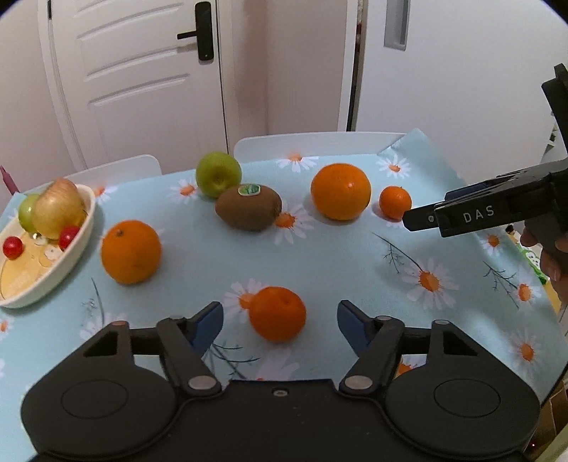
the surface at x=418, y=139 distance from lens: 32.9 centimetres
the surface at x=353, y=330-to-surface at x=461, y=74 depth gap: 23.6 centimetres
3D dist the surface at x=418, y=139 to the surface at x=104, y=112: 124.3 centimetres
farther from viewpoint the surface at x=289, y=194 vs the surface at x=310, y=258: the surface at x=289, y=194
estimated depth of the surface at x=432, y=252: 24.0 centimetres
